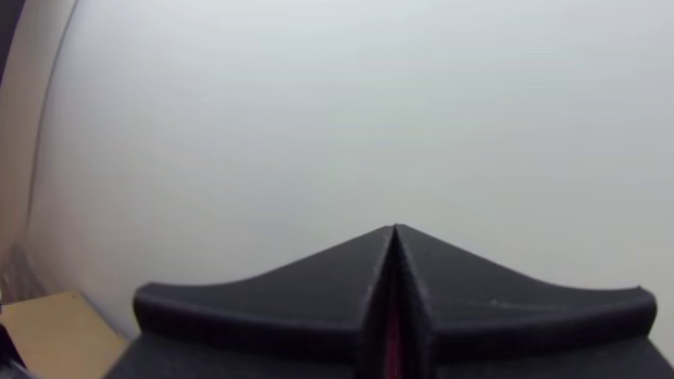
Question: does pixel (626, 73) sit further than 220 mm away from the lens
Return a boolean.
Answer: true

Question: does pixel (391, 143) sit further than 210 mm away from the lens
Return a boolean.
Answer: true

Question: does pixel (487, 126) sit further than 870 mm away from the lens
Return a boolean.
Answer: false

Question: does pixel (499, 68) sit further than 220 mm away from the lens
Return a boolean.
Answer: true

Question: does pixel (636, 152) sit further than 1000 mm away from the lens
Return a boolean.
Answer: false

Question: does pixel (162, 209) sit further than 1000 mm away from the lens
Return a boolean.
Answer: false

